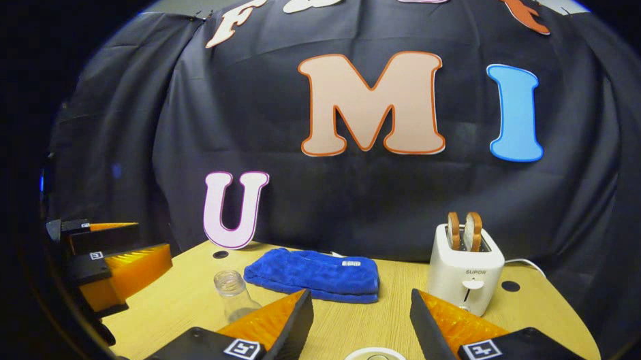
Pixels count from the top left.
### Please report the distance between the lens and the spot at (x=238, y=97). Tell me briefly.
About 66 centimetres.

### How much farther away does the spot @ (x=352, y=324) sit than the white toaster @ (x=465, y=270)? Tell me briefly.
7 centimetres farther.

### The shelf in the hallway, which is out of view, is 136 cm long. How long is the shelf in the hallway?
The shelf in the hallway is 136 cm long.

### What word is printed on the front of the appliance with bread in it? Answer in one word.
SUPOR

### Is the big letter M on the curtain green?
No, the letter M is a peach colour with an orange edge.

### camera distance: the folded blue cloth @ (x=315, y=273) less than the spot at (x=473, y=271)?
No

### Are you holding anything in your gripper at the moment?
No, my gripper's jaws are open with nothing between them.

